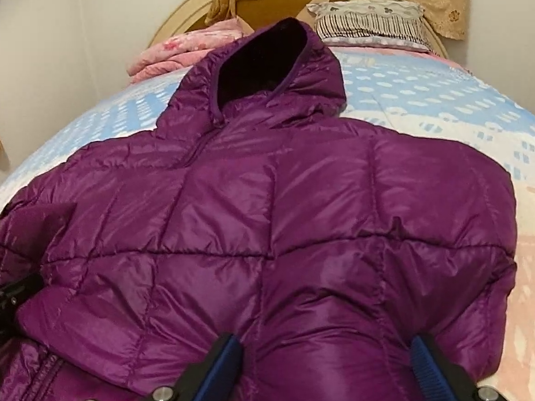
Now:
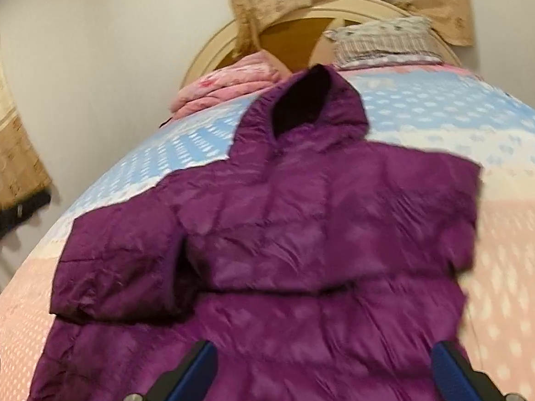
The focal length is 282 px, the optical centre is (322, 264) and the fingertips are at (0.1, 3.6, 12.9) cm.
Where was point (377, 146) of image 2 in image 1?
[357, 125]
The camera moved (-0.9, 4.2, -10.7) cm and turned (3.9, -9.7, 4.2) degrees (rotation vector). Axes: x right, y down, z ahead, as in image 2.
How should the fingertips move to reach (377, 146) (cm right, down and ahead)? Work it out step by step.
In image 1: (357, 125)
Lens distortion: too large to triangulate
Estimated depth ≈ 31.6 cm
Right of the camera ≈ 6.7 cm
Down from the camera ≈ -14.4 cm
Offset = (right, down, depth) − fingertips = (6.7, -14.4, 31.6) − (0.1, 3.6, 12.9) = (6.6, -18.0, 18.7) cm
Between the fingers? no
